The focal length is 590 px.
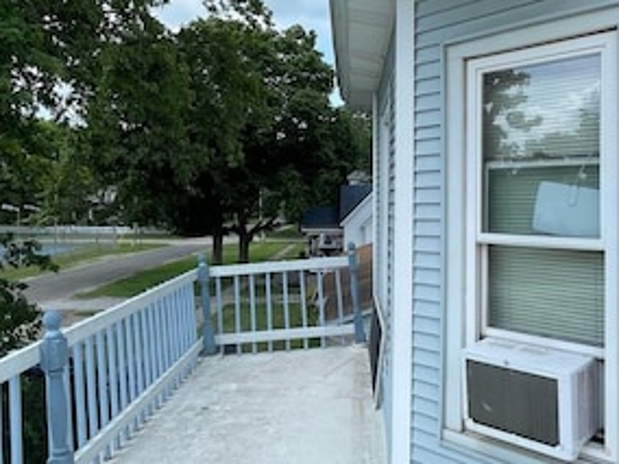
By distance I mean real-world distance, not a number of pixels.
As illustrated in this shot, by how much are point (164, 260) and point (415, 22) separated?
27850 mm

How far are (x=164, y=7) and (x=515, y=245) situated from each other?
9.06 metres

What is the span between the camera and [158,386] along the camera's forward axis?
418 cm

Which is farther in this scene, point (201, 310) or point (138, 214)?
point (138, 214)

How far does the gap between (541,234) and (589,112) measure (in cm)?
51

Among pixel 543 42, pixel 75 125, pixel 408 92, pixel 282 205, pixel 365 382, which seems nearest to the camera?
pixel 543 42

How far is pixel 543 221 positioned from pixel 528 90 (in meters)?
0.54

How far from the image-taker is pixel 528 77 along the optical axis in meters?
2.32

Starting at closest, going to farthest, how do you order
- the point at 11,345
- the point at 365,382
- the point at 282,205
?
the point at 365,382 → the point at 11,345 → the point at 282,205

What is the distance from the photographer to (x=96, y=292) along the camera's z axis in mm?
20428

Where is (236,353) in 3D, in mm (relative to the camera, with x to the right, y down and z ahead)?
(-649, 1108, 5665)

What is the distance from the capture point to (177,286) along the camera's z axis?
187 inches

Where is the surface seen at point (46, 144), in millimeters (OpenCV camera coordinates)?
(-2890, -1000, 6792)

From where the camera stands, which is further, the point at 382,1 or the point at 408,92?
the point at 382,1

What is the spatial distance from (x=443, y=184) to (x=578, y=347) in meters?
0.86

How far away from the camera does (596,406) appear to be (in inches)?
83.6

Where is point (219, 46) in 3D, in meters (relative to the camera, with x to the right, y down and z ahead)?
(-1.36, -2.89, 9.11)

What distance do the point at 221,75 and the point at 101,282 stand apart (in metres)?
15.9

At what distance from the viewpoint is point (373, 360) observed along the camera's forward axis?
4728 mm

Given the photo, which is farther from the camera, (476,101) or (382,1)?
(382,1)

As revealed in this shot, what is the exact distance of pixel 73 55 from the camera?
6841 mm

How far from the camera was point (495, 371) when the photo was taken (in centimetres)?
227

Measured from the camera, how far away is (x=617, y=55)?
1.98 m
